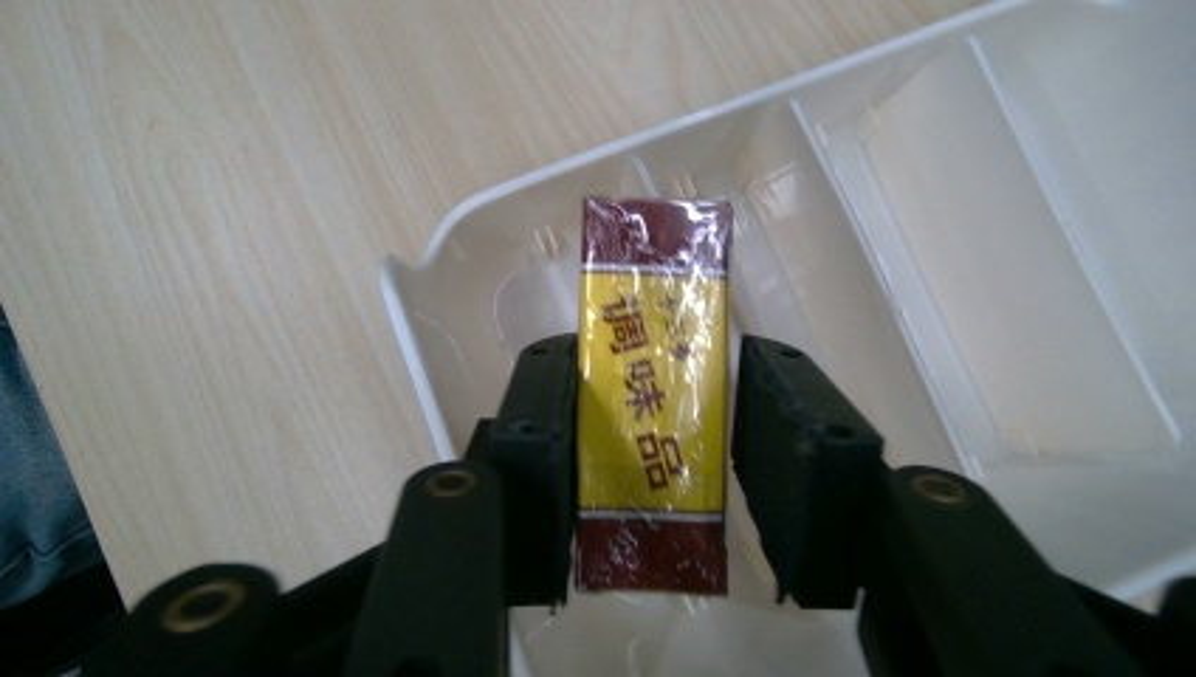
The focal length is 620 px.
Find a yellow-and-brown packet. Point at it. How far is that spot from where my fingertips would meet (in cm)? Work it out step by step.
Where the fingertips would meet: at (645, 374), depth ≈ 11.2 cm
Yellow-and-brown packet: at (655, 379), depth ≈ 9.0 cm
Forward = object depth - fingertip depth = 9.0 - 11.2 = -2.2 cm
Right of the fingertips ≈ 0.0 cm
Down from the fingertips ≈ -0.1 cm
Straight-line distance = sqrt(forward^2 + right^2 + down^2) = sqrt((-2.2)^2 + 0.0^2 + (-0.1)^2) = 2.2 cm
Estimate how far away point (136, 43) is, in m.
0.223
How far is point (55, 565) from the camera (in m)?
0.307
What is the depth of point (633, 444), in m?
0.090
